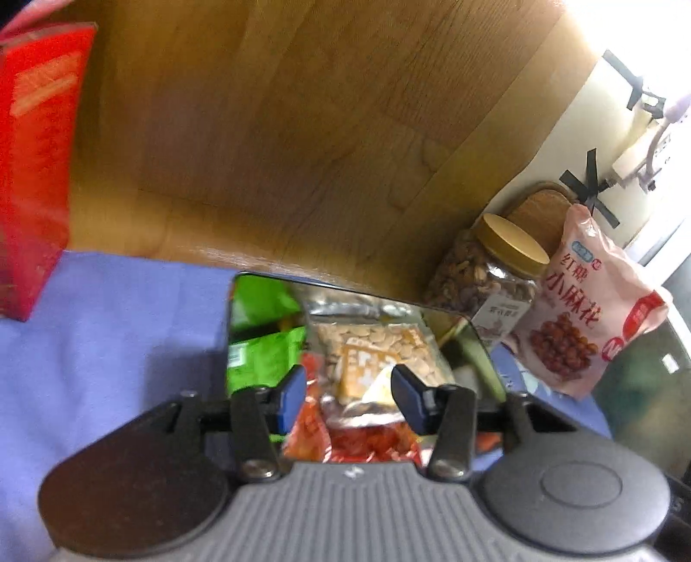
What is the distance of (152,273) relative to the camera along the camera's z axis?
233mm

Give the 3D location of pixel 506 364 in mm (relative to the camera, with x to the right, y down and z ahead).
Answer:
(207, 90, 395)

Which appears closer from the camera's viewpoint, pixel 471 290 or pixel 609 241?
pixel 471 290

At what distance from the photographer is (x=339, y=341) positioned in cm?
21.9

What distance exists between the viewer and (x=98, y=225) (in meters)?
0.224

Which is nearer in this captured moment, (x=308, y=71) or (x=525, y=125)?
(x=308, y=71)

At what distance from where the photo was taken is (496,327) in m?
0.330

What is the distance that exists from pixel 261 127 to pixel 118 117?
124 mm

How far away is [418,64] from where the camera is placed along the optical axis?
20.2cm

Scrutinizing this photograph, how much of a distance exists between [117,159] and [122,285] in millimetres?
109

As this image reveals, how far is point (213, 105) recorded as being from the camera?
19.9 cm

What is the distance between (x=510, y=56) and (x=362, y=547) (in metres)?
0.324

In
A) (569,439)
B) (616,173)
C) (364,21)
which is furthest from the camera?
(616,173)

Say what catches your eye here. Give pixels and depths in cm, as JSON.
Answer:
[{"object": "box", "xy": [483, 366], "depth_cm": 25.4}, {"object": "nut packet", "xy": [376, 350], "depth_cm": 21.9}]

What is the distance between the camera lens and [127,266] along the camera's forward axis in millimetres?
224

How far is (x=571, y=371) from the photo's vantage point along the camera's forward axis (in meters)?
0.389

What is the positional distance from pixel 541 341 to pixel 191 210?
465 millimetres

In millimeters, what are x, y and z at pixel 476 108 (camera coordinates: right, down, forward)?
(110, -170, 239)
